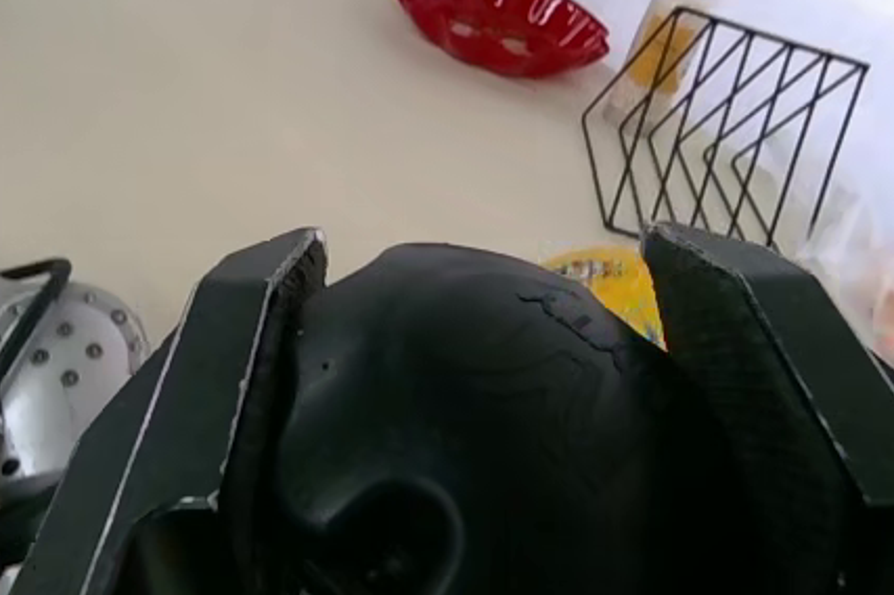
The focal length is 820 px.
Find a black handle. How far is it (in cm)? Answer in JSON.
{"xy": [470, 480], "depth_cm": 6.3}
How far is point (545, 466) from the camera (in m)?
0.065
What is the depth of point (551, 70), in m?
0.860
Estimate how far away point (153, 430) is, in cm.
6.3
